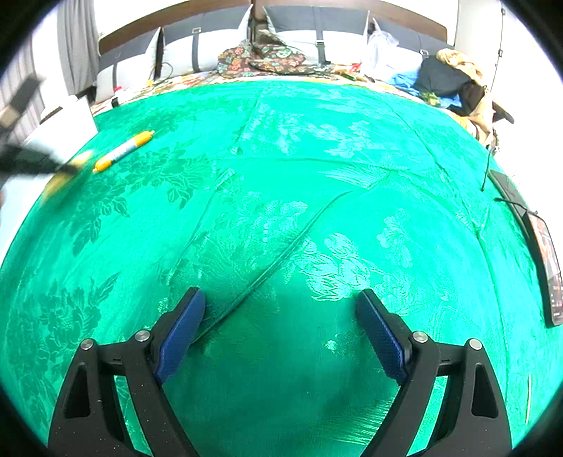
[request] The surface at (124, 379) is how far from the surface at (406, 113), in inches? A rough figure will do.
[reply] Roughly 20 inches.
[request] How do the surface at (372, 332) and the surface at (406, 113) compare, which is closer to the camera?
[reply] The surface at (372, 332).
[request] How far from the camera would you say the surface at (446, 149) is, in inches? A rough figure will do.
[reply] Roughly 9 inches.
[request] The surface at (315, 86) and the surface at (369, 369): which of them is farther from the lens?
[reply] The surface at (315, 86).
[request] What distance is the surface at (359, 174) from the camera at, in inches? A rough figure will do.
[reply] Roughly 7 inches.
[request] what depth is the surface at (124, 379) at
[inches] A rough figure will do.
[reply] Roughly 3 inches.
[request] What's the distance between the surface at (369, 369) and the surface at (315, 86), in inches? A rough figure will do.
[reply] Roughly 19 inches.
